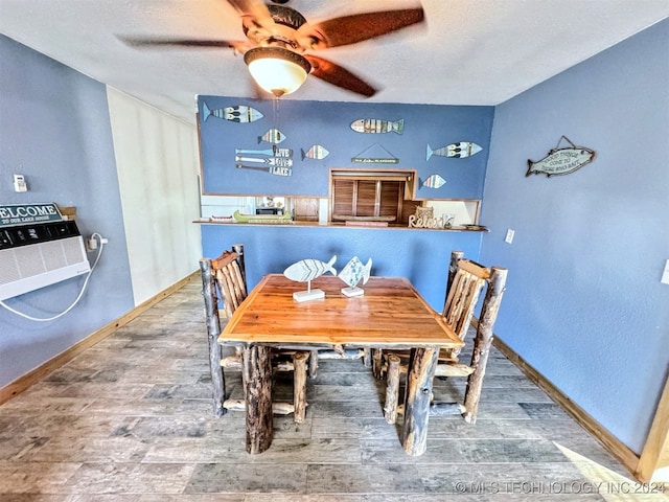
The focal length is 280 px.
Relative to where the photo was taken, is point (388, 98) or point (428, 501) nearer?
point (428, 501)

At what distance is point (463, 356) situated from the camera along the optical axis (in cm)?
251

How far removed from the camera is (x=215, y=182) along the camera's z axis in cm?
302

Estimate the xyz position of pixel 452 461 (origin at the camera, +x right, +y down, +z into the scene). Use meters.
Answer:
(0.63, 1.12, 1.49)

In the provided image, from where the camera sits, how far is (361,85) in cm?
202

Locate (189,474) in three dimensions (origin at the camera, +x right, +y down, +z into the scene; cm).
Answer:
(-72, 111, 139)

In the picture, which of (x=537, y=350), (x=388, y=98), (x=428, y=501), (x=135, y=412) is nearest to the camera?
(x=428, y=501)

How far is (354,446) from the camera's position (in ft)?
5.14

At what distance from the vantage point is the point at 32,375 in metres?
1.99

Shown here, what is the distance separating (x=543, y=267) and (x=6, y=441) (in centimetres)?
360

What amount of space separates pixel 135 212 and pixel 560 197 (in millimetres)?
4017

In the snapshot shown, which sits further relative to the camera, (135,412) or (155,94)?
(155,94)

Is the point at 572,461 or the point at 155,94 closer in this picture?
the point at 572,461

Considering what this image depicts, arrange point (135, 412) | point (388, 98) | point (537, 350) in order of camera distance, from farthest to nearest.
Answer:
point (388, 98) > point (537, 350) > point (135, 412)

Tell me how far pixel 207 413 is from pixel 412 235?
2357 millimetres

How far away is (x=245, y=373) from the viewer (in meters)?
1.43

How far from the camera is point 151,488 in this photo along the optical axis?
1322 mm

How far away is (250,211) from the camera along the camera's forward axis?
15.9 ft

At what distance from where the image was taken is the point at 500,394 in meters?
2.01

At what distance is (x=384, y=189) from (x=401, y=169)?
7.09 feet

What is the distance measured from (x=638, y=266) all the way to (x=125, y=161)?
4.22 metres

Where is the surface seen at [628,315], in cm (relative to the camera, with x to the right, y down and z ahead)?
(163, 36, 155)

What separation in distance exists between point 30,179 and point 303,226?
2.09 m
